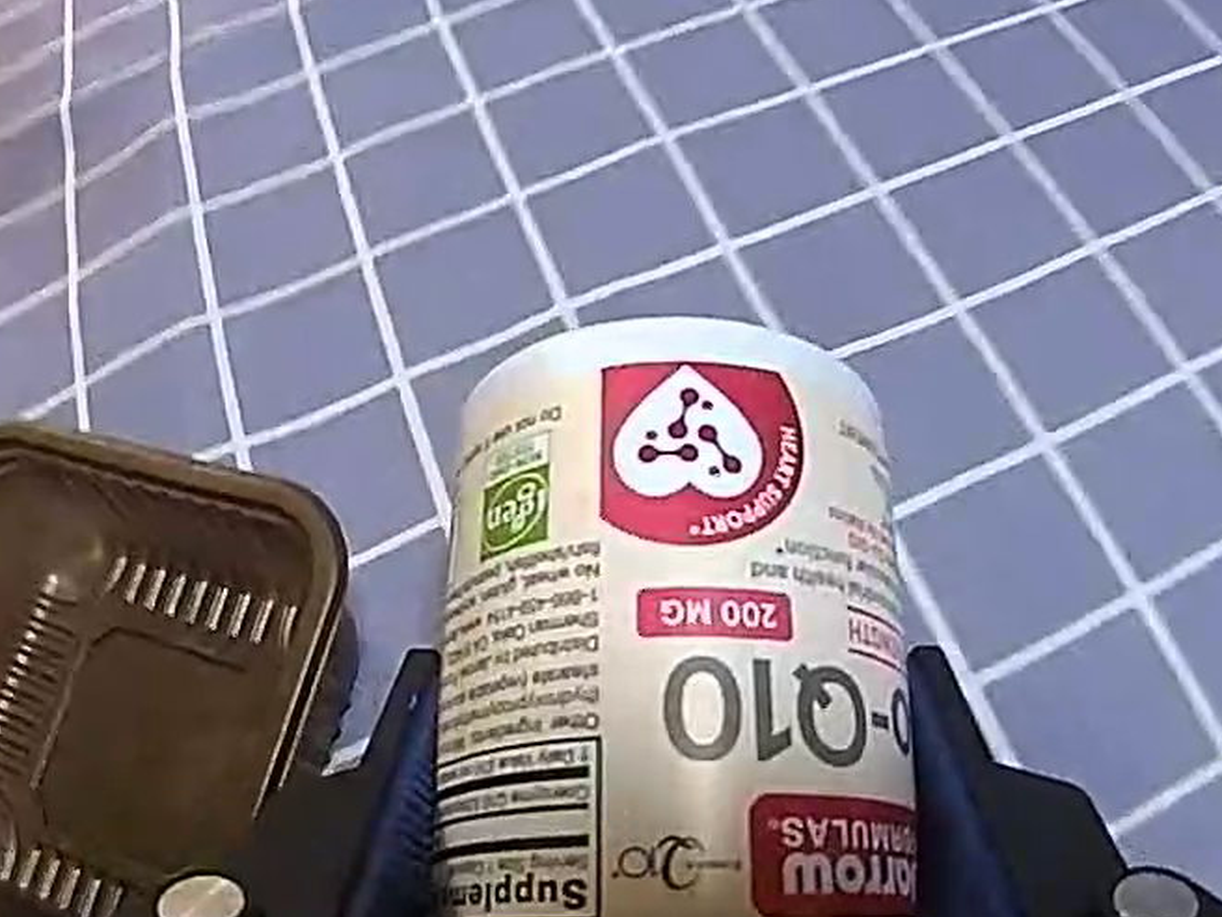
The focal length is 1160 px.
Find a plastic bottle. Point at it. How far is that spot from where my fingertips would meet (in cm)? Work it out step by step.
Where the fingertips would meet: at (669, 727), depth ≈ 12.9 cm
Plastic bottle: at (673, 884), depth ≈ 8.3 cm
Ahead = object depth - fingertip depth = 8.3 - 12.9 = -4.6 cm
Right of the fingertips ≈ 0.0 cm
Down from the fingertips ≈ 0.0 cm
Distance = sqrt(ahead^2 + right^2 + down^2) = sqrt((-4.6)^2 + 0.0^2 + 0.0^2) = 4.6 cm
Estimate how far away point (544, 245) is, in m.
0.181
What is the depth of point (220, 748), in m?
0.134
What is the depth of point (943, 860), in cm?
9.2
